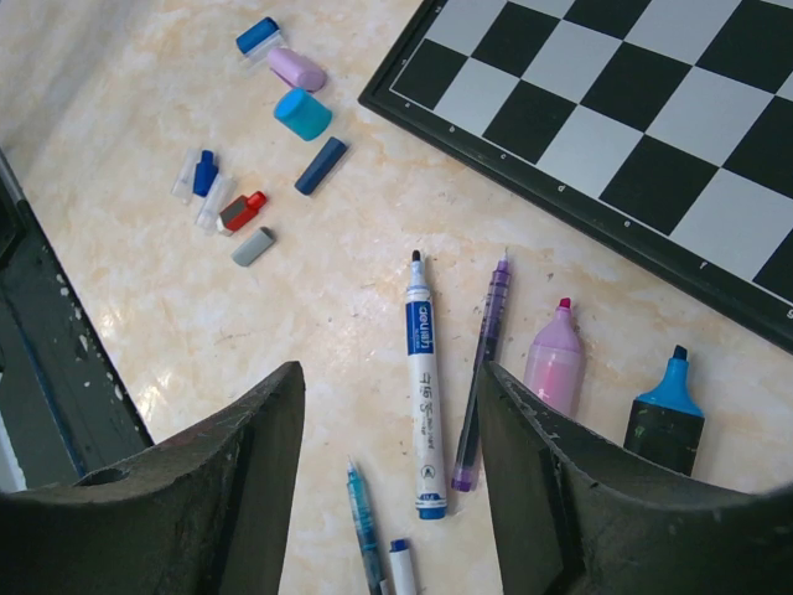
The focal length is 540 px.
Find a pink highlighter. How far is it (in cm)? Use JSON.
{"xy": [556, 352], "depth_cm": 24.5}
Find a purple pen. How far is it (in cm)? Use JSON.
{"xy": [465, 474], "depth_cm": 25.9}
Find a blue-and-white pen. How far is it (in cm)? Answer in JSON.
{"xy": [418, 294], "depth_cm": 28.5}
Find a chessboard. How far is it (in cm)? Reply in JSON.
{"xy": [705, 124], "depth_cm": 22.8}
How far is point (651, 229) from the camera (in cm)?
23.0
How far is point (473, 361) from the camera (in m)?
0.28
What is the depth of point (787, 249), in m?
0.20
